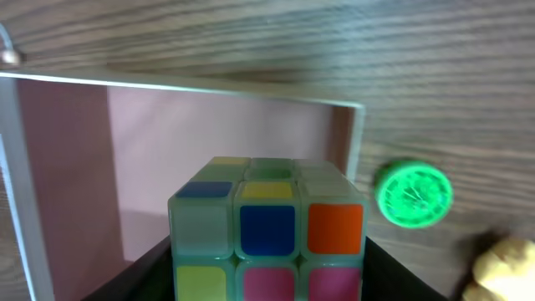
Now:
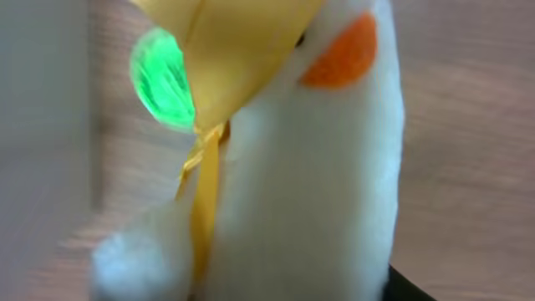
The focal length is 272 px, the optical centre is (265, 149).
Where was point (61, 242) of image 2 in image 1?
out of view
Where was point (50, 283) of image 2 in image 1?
out of view
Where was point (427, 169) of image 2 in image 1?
out of view
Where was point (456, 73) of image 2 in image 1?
out of view
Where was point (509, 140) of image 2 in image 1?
out of view
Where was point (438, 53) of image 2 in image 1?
out of view
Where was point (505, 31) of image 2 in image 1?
out of view
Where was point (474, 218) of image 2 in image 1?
out of view
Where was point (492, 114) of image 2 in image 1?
out of view
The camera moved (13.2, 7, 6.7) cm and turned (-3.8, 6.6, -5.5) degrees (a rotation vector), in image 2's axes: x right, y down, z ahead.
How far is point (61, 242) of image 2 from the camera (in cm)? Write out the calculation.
In image 1: out of view, so can't triangulate
Estimated depth ~ 21.6 cm
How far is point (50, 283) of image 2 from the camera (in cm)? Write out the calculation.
In image 1: out of view, so can't triangulate
Estimated depth ~ 23.0 cm
